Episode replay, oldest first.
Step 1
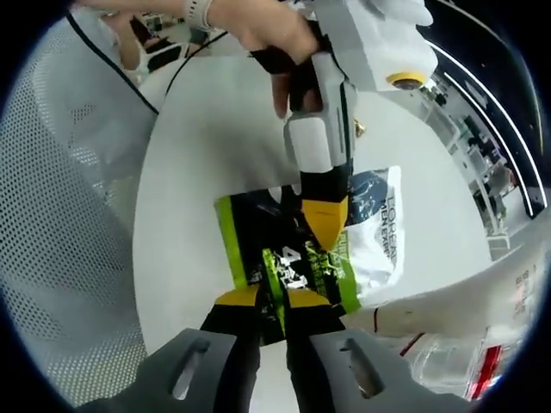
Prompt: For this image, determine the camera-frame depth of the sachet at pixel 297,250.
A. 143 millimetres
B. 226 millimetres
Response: A

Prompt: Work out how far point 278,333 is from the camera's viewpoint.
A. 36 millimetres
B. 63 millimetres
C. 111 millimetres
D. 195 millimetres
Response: C

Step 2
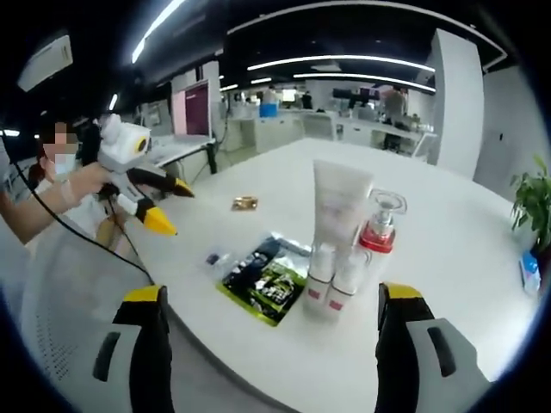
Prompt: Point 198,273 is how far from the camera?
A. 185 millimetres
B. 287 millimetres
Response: B

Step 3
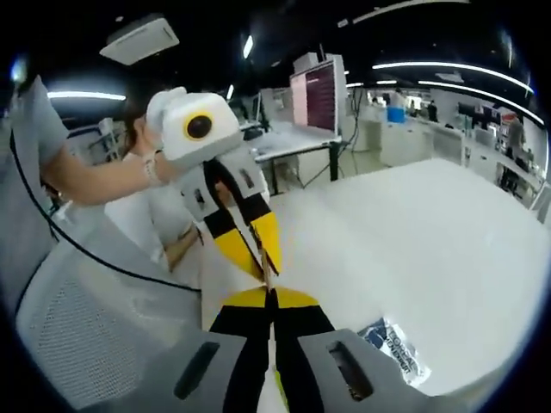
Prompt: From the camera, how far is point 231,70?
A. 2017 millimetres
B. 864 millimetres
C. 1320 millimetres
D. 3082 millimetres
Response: D

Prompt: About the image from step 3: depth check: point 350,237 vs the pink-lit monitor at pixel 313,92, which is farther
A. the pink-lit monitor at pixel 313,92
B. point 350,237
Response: A

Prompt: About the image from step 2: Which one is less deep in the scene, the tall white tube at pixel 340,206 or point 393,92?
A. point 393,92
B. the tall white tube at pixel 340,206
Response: B

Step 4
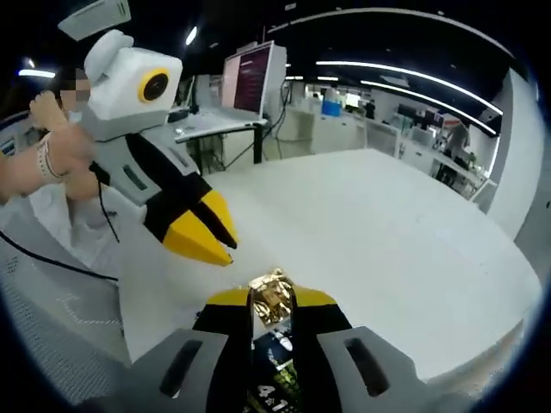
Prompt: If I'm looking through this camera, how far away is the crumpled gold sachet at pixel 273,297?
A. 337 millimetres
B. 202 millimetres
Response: B

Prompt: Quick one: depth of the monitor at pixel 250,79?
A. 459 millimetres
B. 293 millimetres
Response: A

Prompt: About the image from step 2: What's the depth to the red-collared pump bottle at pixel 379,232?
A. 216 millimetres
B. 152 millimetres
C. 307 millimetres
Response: B

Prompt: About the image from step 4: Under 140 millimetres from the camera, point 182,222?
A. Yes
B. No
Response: A

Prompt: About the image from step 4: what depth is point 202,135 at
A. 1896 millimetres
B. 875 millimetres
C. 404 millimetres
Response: C

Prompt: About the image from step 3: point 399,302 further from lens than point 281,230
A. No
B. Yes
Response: A

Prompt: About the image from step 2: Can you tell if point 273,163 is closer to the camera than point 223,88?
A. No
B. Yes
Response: B

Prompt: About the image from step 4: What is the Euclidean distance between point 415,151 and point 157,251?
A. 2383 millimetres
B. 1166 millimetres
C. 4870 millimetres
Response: A

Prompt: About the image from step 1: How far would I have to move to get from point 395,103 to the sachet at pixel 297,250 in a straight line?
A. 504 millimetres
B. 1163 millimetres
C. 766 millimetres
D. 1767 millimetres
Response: C

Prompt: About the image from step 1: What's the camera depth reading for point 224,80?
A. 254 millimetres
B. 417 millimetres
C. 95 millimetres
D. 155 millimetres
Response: A

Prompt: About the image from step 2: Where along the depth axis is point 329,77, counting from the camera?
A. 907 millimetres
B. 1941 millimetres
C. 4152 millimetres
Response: C

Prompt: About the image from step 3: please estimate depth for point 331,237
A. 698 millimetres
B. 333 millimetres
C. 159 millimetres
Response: B

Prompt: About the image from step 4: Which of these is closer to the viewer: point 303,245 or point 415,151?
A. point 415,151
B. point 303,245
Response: B

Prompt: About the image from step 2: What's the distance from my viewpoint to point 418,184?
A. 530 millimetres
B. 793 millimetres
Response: A

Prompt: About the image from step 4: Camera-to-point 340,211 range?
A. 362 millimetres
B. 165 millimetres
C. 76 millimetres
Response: A

